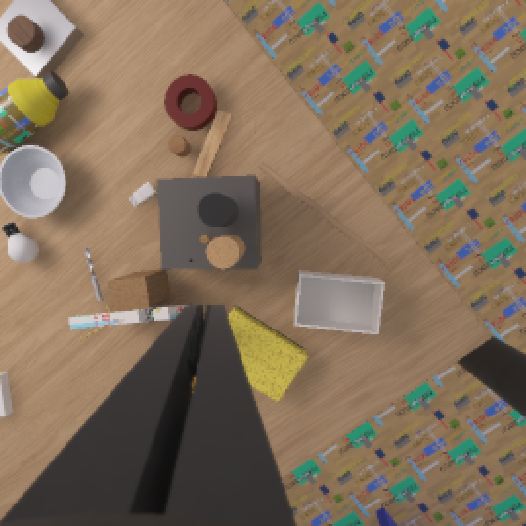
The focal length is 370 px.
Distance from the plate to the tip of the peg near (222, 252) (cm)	5.8
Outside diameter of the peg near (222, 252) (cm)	3.2
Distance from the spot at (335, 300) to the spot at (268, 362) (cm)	11.6
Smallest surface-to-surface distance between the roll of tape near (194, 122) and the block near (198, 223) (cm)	6.9
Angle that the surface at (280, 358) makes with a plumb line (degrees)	90
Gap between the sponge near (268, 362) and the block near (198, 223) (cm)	5.8
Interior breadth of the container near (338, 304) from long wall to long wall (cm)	5.8
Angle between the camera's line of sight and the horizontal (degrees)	83
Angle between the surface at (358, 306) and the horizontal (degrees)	0
